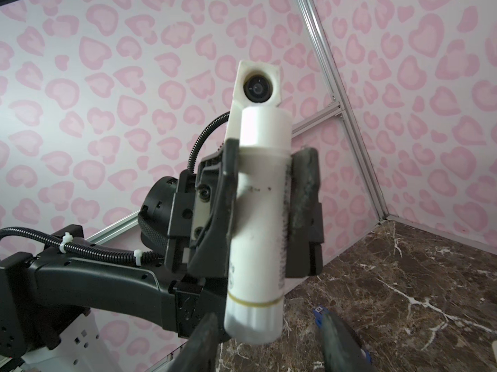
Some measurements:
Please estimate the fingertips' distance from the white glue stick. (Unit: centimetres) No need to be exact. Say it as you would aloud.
Three centimetres.
